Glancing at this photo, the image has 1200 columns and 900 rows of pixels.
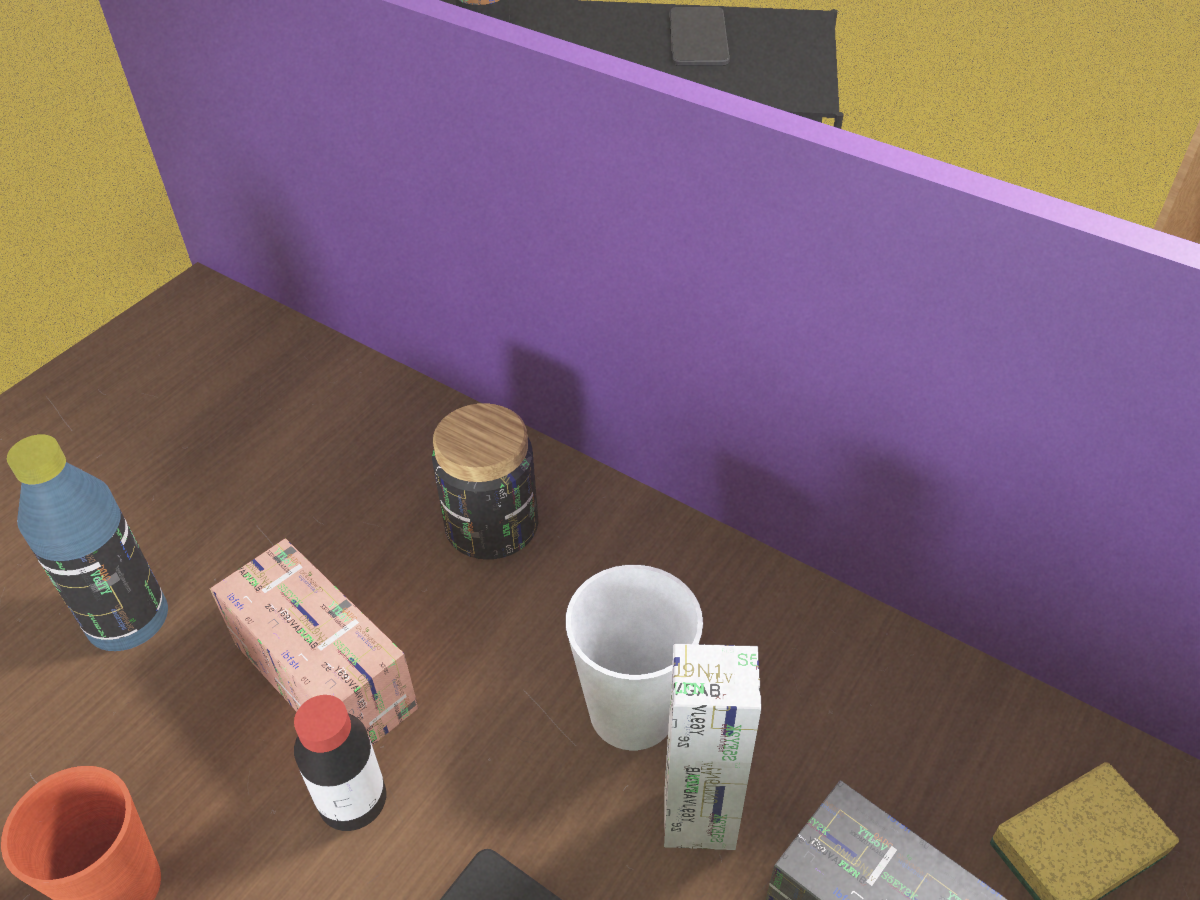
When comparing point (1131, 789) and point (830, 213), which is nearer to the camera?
point (830, 213)

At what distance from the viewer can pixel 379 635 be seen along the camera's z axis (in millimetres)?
712

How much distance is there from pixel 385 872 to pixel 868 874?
0.288 metres

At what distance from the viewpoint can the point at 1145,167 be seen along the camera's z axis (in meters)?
2.571

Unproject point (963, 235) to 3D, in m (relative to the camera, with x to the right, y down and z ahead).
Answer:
(0.190, -0.112, 0.580)

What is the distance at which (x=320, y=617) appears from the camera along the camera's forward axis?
722mm

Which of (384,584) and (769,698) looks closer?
(769,698)

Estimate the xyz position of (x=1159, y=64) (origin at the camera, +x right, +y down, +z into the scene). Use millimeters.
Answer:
(1463, -1008, 2895)

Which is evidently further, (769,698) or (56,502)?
(769,698)

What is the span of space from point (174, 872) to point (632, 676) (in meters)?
0.310

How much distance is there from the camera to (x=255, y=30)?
81.6 centimetres

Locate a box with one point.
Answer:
[710, 743]

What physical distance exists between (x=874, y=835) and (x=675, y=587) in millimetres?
183

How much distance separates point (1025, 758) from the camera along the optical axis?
72.3 cm

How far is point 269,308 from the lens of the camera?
104.6 centimetres

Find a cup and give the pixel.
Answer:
[630, 641]

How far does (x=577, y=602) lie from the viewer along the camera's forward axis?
685 millimetres

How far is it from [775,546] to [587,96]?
0.363 meters

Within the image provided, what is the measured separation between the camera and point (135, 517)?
87.3 centimetres
